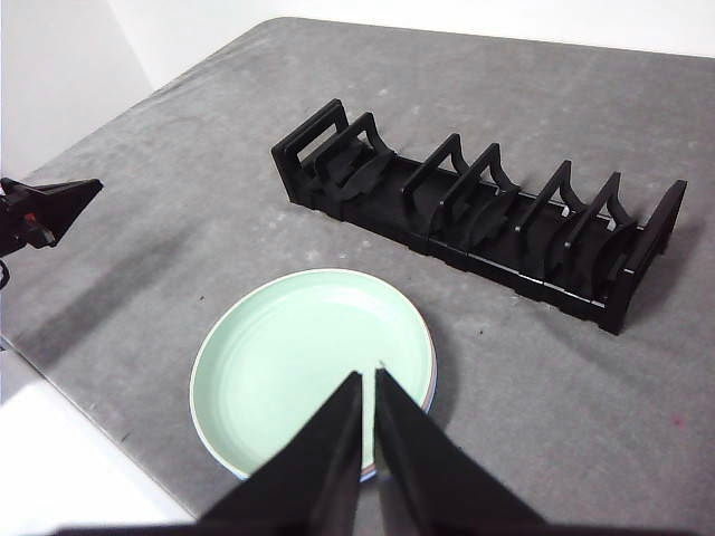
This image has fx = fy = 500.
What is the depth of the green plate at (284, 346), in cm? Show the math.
Physical size ≈ 20.7 cm
Opposite edges: (192, 372), (435, 374)
Size in the image = √((435 − 192)² + (374 − 372)²) = 243 px
Distance from the camera = focal length × physical size / size in the image = 500 × 20.7 / 243 = 42.6 cm
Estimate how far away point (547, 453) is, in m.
0.370
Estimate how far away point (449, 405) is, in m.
0.410
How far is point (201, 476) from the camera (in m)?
0.412
